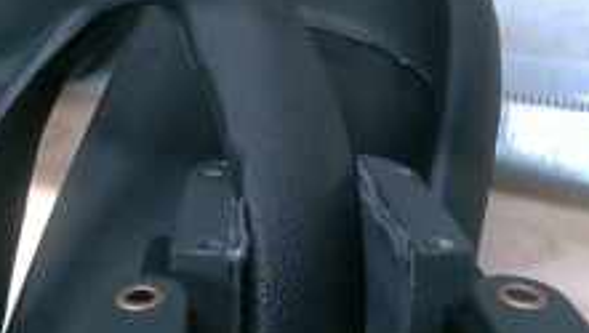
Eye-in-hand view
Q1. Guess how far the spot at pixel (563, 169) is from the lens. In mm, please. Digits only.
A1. 166

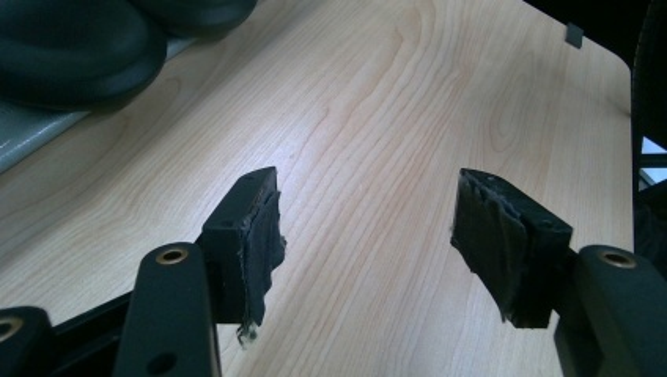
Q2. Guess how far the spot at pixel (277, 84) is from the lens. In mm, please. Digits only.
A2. 250

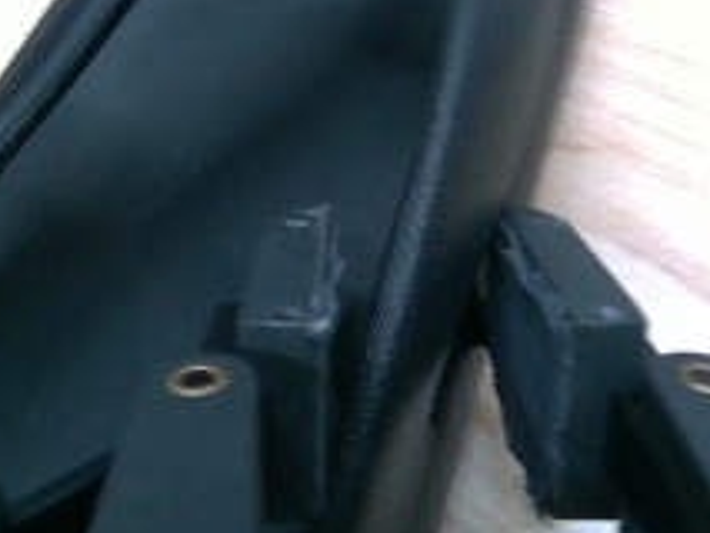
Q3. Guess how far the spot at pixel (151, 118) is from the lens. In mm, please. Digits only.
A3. 163

